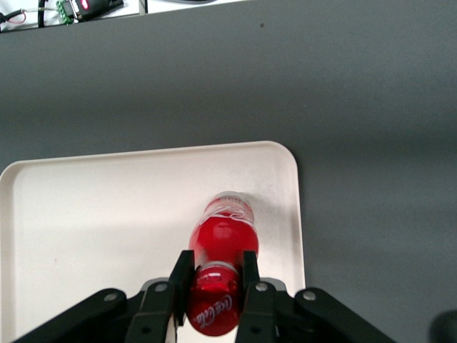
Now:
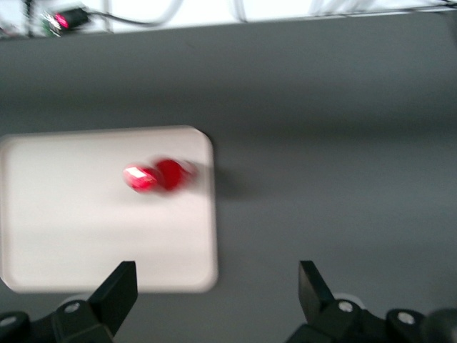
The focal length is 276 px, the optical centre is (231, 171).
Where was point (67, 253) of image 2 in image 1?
hidden
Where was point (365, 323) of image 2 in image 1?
on the gripper
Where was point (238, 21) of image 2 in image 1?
out of view
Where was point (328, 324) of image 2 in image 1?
on the gripper
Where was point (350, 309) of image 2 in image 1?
on the gripper
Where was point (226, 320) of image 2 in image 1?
out of view
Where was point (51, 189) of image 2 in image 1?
[70, 233]
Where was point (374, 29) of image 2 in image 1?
out of view
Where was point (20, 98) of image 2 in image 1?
[27, 108]
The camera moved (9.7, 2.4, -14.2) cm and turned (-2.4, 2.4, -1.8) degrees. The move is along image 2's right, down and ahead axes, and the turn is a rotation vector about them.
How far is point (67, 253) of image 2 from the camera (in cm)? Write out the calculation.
Match in image 1: hidden, so can't triangulate
Estimated depth ≈ 47.4 cm
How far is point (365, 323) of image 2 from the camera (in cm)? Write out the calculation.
Match in image 1: it moves with the camera, so can't triangulate
Estimated depth ≈ 9.0 cm
